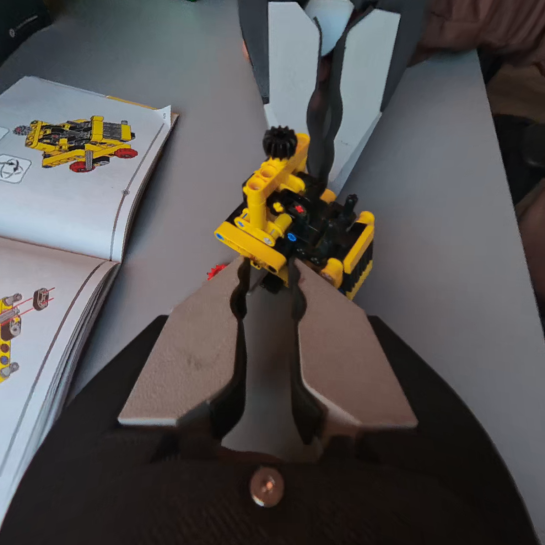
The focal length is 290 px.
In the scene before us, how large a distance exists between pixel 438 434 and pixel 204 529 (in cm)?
5.0

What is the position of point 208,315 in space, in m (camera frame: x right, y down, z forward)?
(-0.021, 0.014, 0.093)

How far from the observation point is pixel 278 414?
142mm

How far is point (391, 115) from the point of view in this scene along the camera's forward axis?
24.7cm

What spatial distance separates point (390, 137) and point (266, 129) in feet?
0.33

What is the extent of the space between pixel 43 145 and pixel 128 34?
0.13m

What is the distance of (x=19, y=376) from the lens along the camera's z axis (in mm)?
117

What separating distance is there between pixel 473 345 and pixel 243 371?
6.62 inches

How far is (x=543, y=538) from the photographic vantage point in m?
0.14

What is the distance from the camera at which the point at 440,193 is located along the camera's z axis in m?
0.22

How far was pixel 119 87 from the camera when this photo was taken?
209mm

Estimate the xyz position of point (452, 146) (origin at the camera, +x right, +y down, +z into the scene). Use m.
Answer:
(0.149, -0.104, 0.246)

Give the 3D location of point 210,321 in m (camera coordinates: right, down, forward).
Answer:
(-0.020, 0.016, 0.090)

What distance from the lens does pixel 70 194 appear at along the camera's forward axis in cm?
15.5

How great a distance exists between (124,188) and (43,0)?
0.20m

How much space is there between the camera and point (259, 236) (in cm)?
13.4

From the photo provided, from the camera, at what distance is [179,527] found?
0.141 ft

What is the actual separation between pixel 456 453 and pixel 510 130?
48.8 centimetres
